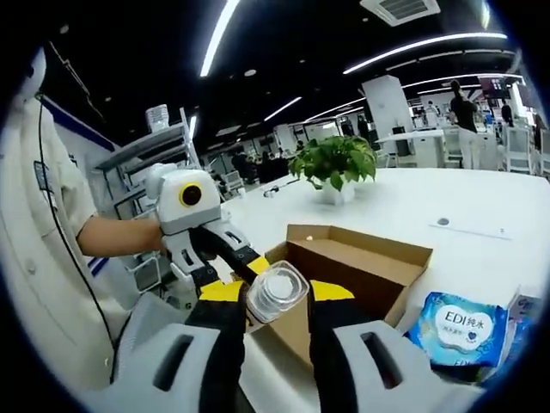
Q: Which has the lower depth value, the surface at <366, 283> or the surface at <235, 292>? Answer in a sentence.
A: Of the surface at <366, 283> and the surface at <235, 292>, the camera is closer to the surface at <235, 292>.
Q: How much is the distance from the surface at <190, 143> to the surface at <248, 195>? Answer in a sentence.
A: In the real scene, the surface at <190, 143> and the surface at <248, 195> are separated by 123.3cm, point to point.
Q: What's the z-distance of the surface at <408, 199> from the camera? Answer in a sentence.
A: The distance between the lens and the surface at <408, 199> is 54.8cm.
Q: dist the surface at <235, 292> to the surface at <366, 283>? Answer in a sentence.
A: The segment joining the surface at <235, 292> and the surface at <366, 283> has a length of 22.9cm.
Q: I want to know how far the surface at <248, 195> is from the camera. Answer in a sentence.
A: In this image, the depth of the surface at <248, 195> is roughly 160.8cm.
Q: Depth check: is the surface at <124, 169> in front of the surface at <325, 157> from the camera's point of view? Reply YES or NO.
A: NO.
